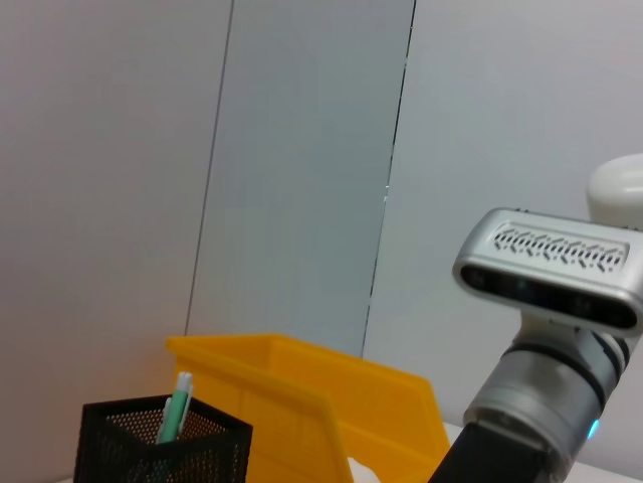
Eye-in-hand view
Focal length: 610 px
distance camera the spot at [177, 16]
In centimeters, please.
54.4 cm

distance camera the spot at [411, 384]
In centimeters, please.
53.0 cm

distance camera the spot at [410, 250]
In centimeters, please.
93.4 cm

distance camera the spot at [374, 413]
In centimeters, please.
54.8 cm

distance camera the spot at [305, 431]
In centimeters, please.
43.6 cm

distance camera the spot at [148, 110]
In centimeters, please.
52.8 cm

